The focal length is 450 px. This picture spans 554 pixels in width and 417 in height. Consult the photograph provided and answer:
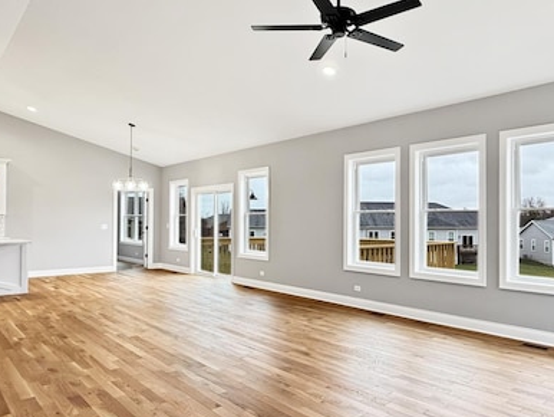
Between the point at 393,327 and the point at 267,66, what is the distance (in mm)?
3558

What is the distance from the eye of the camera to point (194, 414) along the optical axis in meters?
3.14

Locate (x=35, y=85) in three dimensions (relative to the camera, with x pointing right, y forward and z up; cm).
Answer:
(-403, 811, 208)

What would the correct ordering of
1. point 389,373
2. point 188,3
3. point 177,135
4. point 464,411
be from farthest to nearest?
point 177,135 → point 188,3 → point 389,373 → point 464,411

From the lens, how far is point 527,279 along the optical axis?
4774 millimetres

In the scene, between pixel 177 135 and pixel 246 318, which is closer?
pixel 246 318

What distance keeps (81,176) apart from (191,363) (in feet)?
26.8

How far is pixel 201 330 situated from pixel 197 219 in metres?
5.71

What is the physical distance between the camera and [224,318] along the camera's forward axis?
6125 millimetres

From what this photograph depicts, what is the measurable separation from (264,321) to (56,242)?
6.88m

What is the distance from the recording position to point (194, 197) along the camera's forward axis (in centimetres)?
1097

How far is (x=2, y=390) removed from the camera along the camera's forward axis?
3.73 metres

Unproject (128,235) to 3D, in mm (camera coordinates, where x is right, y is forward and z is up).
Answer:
(-4247, 13677, -770)

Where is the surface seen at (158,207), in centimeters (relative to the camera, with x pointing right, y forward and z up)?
(-307, 1236, 2)

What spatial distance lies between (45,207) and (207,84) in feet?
20.3

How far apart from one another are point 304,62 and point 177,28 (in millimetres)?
1457

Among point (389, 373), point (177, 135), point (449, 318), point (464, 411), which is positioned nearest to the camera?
point (464, 411)

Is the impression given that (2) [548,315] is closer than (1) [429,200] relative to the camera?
Yes

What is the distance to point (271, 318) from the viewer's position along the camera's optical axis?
609 centimetres

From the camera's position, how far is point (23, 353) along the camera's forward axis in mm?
4725

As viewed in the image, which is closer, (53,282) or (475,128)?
(475,128)

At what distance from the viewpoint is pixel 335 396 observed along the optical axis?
3.37m

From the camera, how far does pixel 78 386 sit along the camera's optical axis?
3.75 metres
